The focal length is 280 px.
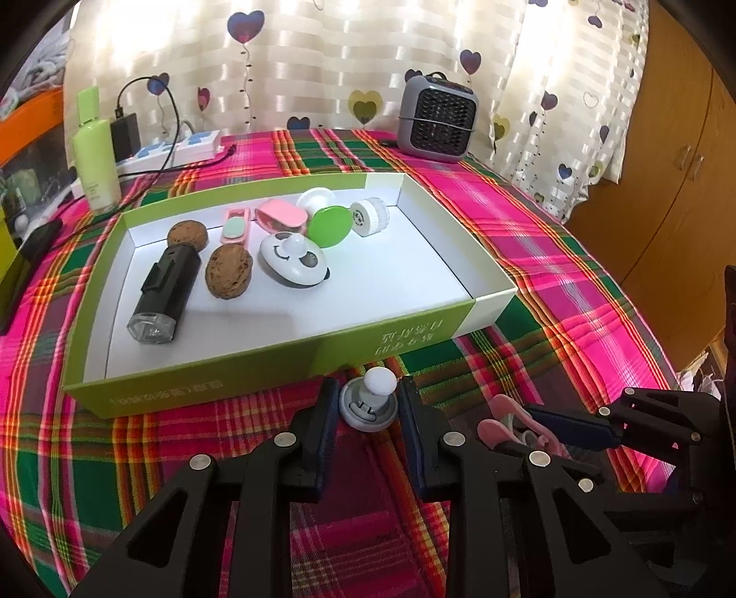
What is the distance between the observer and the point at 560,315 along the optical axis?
0.636 ft

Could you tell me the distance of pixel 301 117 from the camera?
0.411m

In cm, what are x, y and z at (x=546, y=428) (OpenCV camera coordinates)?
(9.0, 5.8, 11.4)

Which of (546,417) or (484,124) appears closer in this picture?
(546,417)

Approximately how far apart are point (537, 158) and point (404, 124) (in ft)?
2.005

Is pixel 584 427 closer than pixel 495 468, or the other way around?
pixel 495 468

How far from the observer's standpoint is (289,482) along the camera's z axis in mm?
65

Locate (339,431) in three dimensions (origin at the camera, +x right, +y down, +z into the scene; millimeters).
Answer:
(-13, 53, 118)

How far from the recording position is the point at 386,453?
11.5 centimetres

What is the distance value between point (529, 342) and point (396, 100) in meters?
0.513

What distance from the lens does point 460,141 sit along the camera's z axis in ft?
1.155

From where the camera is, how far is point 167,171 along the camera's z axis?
0.808ft

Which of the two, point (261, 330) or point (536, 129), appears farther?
point (536, 129)

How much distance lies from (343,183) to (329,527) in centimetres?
22.6

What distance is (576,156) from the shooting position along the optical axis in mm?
580

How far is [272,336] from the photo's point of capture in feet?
0.472

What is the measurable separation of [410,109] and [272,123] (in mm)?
248

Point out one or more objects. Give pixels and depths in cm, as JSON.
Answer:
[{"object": "green disc", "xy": [326, 226], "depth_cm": 18.1}, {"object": "shallow green-and-white box", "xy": [295, 364], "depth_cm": 11.6}, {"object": "white knob", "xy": [370, 400], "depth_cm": 10.8}, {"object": "small white jar", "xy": [368, 216], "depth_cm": 19.3}, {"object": "black flashlight", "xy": [164, 294], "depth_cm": 12.3}, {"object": "white panda-faced dome", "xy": [295, 262], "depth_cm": 15.4}]
